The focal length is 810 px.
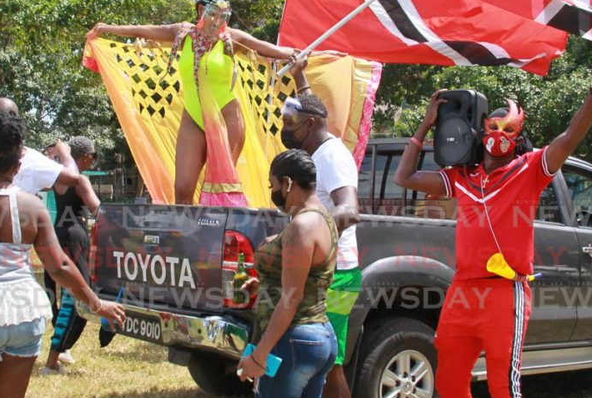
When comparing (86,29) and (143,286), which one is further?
(86,29)

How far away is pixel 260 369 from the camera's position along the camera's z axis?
320 centimetres

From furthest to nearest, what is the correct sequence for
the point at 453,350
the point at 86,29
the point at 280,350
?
the point at 86,29 > the point at 453,350 > the point at 280,350

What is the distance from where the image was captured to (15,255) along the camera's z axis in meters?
3.27

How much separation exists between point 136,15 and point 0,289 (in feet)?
35.1

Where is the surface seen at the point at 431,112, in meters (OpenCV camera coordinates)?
(0.69, -0.44, 4.19)

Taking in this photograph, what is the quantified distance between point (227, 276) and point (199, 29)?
1.88m

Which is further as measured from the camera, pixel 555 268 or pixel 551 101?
pixel 551 101

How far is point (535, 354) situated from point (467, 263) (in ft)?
6.24

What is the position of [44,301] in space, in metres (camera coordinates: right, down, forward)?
(-1.05, 0.43, 3.35)

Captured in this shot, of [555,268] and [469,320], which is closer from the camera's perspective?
[469,320]

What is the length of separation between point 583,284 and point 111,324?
10.6ft

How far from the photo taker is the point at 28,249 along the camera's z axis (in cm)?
335

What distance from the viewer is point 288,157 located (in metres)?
3.36

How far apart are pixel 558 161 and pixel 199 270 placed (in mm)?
1892

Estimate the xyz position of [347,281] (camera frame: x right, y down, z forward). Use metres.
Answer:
(0.25, 0.40, 3.98)

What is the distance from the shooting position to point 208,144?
5.26 m

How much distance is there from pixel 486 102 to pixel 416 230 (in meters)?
1.06

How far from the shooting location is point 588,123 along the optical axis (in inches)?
142

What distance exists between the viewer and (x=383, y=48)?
581 centimetres

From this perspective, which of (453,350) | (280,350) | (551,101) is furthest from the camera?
(551,101)

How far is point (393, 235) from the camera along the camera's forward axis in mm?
4753

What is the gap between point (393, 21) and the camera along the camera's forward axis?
584cm
